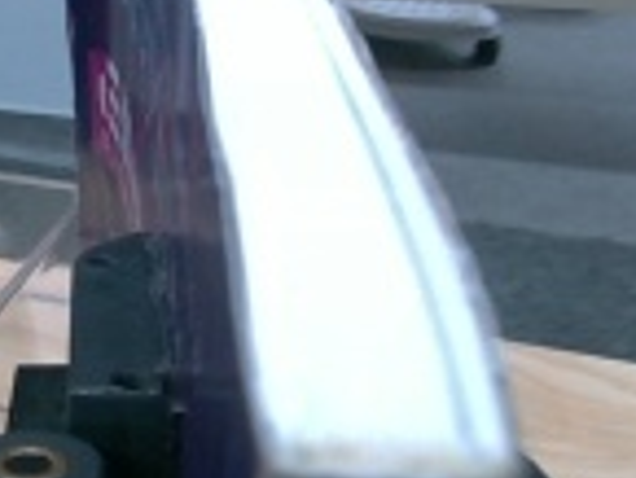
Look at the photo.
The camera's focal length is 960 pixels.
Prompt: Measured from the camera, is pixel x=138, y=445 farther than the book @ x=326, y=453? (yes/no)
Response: Yes.

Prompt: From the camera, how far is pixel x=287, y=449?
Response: 0.05 m.

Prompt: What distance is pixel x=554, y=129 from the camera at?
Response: 1.87 m.

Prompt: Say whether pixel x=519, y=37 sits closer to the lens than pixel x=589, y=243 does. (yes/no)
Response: No.

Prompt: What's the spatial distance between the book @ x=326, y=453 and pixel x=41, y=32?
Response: 1.73 m.

